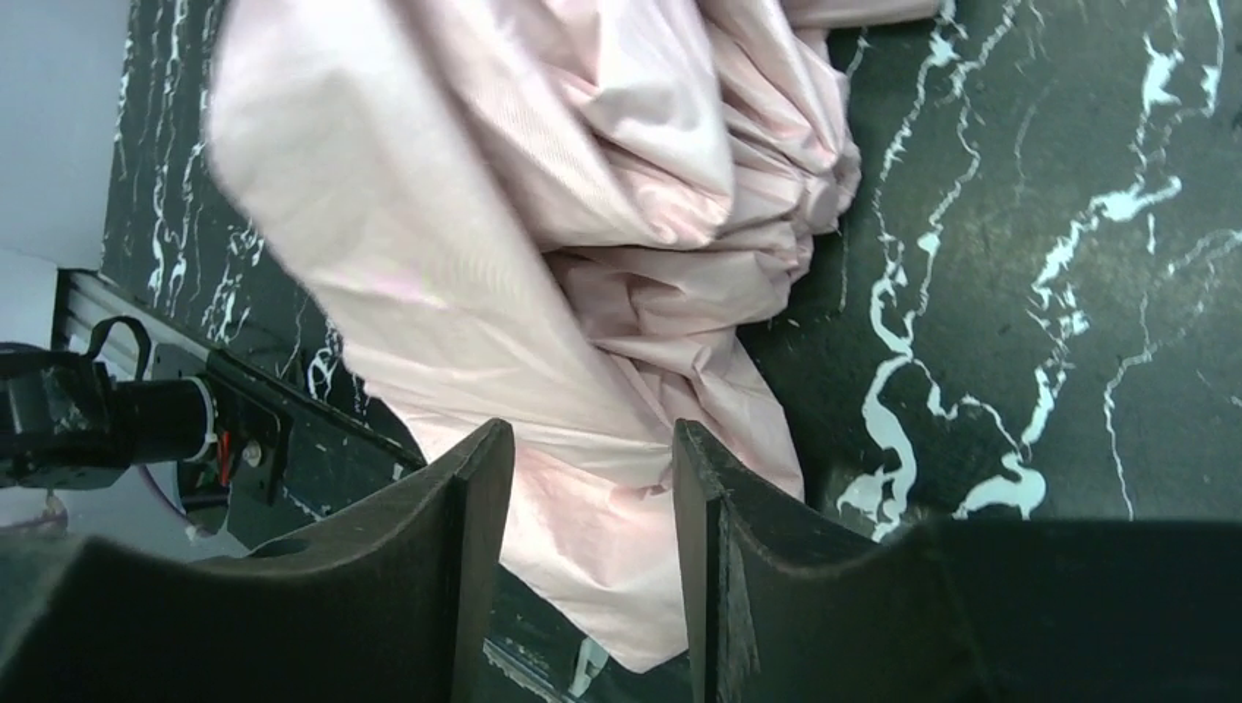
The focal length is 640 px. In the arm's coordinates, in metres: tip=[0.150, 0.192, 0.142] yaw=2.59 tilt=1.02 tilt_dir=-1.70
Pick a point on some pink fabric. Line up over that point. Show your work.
Pink fabric: pixel (541, 176)
Where the gripper would land: (744, 409)
Error right in the image ≈ -0.017 m
Error up in the image ≈ 0.065 m
Image right, in the arm's axes = (cos(yaw), sin(yaw)) = (cos(2.59), sin(2.59)) = (-0.852, 0.524)
Image up, in the arm's axes = (-sin(yaw), cos(yaw)) = (-0.524, -0.852)
Move = error right · image right + error up · image up = -0.017 · (-0.852, 0.524) + 0.065 · (-0.524, -0.852) = (-0.020, -0.064) m
Goal = tip + move = (0.150, 0.192) + (-0.020, -0.064) = (0.130, 0.128) m
Length of the move = √((-0.020)² + (-0.064)²) = 0.067 m
Lined up already (within 0.02 m)? 0.067 ≥ 0.02, so no
